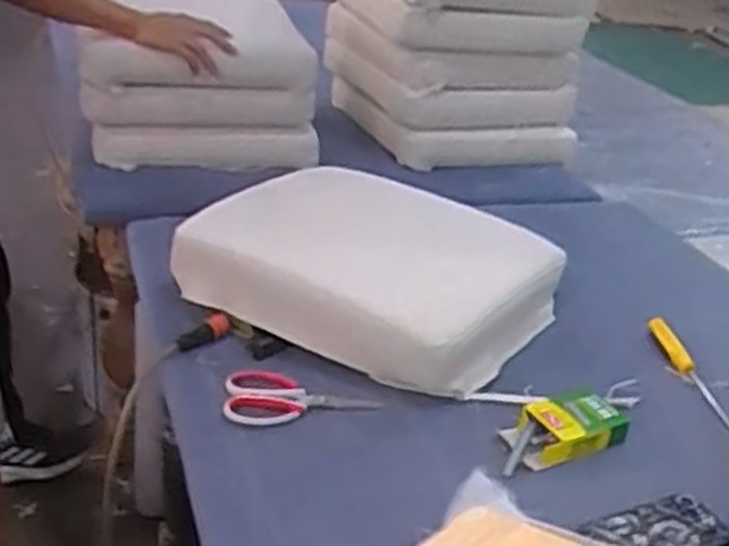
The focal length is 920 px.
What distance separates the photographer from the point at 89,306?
2.252m

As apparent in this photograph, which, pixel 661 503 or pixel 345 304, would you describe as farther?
pixel 345 304

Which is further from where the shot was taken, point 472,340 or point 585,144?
point 585,144

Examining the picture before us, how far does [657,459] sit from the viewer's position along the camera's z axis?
3.614 ft

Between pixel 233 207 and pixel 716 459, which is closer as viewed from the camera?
pixel 716 459

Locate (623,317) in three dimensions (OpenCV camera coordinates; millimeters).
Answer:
(416, 72, 1473)

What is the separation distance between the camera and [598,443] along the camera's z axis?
43.57 inches

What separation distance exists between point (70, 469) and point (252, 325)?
1.031 meters

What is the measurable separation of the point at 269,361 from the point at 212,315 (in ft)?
0.345

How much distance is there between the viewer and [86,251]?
1.900 m

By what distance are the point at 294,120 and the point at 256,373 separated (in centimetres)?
73.5

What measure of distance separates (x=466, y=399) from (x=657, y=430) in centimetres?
24.2

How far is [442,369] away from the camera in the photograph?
1168 mm

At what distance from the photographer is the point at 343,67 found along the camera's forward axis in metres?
2.086

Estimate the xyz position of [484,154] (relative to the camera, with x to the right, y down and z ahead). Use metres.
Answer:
(0.254, -0.253, 1.947)

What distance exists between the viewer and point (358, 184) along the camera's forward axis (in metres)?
1.507

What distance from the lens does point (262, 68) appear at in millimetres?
1659

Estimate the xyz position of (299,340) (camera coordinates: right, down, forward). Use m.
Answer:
(-0.086, 0.089, 1.215)

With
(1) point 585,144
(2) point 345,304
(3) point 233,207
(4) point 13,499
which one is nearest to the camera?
(2) point 345,304

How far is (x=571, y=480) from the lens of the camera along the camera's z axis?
1.067m

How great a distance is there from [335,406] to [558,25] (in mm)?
1039

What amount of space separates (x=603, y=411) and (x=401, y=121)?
89.2 cm

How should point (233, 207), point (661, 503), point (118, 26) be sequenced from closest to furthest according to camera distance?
point (661, 503) → point (233, 207) → point (118, 26)
